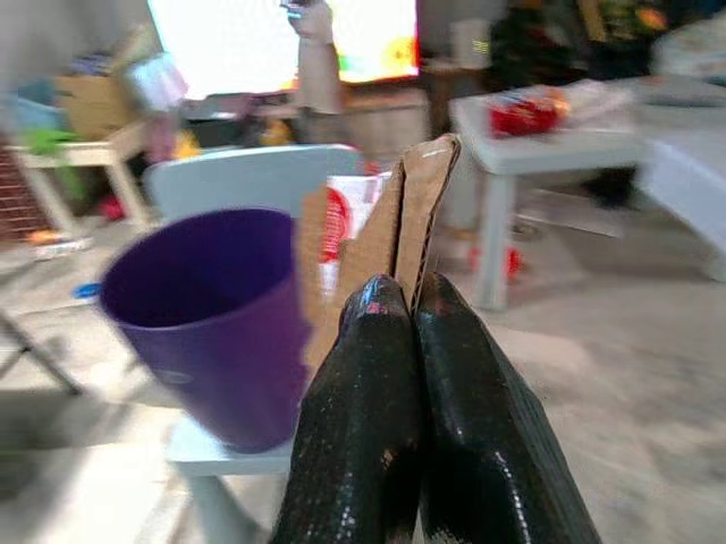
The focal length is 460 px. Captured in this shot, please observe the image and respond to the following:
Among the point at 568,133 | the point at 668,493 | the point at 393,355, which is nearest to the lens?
the point at 393,355

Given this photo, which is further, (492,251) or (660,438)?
(492,251)

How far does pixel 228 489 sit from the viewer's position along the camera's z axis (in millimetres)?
813

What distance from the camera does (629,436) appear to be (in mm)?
923

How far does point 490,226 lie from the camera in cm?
112.4

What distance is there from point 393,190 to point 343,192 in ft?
0.18

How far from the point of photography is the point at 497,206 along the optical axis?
1091 millimetres

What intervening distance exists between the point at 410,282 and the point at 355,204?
0.07 m

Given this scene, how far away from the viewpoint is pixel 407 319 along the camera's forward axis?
0.08 meters

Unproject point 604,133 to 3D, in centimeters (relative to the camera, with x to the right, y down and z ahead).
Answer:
(55.2, -30.8, 105.5)

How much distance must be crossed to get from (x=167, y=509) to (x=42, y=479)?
0.33m

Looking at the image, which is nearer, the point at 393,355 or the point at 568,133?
the point at 393,355

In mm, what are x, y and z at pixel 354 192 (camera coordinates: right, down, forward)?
(-3, -27, 166)

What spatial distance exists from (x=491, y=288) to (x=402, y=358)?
1.20 m

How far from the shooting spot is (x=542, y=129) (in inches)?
42.62

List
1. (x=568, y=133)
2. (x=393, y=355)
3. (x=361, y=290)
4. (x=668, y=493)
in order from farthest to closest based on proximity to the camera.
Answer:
(x=568, y=133)
(x=668, y=493)
(x=361, y=290)
(x=393, y=355)

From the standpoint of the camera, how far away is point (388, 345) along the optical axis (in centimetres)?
6.6

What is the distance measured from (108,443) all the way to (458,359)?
4.055 ft

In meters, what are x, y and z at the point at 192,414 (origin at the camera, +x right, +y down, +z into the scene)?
(-0.234, 0.201, 0.626)

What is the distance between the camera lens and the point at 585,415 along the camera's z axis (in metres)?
0.97

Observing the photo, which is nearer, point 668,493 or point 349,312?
point 349,312

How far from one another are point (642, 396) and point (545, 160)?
55.3 cm

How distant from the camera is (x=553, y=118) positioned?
1.06 metres
